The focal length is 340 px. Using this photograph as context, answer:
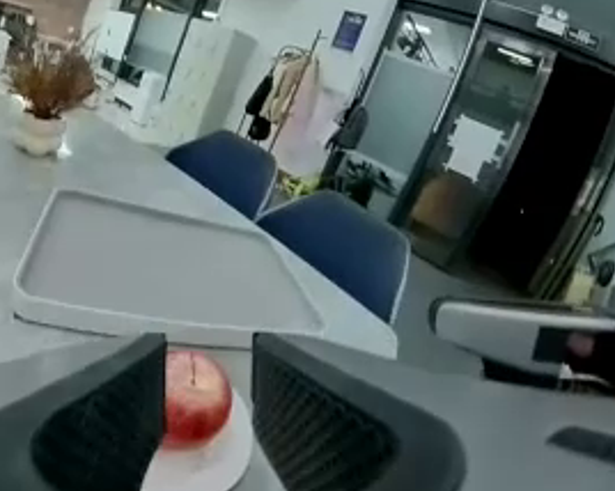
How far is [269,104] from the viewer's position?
11.193 feet

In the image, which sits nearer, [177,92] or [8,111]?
[8,111]

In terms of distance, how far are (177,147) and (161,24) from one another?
17.715ft

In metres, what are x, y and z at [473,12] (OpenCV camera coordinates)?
(1.871, -2.282, 3.105)

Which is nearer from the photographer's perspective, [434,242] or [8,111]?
[8,111]

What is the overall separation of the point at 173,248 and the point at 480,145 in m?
3.629

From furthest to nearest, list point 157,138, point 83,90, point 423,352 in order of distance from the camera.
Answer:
point 157,138, point 423,352, point 83,90

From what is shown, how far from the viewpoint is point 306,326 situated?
49.3 centimetres

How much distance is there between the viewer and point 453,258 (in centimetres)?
372.2

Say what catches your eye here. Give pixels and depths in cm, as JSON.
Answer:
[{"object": "apple", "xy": [196, 400], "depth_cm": 24.1}]

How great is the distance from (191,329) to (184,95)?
4.424 metres

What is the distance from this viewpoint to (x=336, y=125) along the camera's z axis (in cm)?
327.4

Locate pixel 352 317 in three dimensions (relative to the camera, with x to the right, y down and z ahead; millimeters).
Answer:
(76, 120, 601)

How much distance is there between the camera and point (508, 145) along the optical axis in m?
3.282

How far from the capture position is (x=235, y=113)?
427.1cm

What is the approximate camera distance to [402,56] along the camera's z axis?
356.2 centimetres

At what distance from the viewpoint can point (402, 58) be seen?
356.7 centimetres

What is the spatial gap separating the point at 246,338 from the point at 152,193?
393 mm
